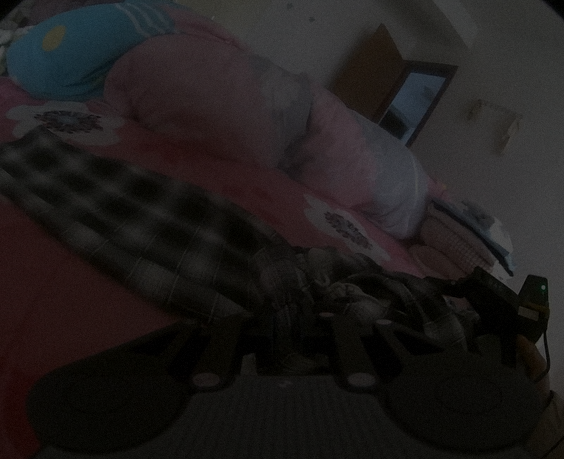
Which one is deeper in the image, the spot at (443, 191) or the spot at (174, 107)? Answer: The spot at (443, 191)
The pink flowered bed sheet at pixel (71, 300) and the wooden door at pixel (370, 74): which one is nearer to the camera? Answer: The pink flowered bed sheet
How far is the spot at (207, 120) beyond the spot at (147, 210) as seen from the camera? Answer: Approximately 19.8 centimetres
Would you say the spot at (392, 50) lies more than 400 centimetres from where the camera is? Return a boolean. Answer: False
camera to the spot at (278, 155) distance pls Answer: Approximately 60.7 centimetres
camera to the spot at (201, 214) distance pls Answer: Approximately 28.6 centimetres
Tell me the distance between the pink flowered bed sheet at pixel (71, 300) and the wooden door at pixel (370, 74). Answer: Approximately 284.6 centimetres
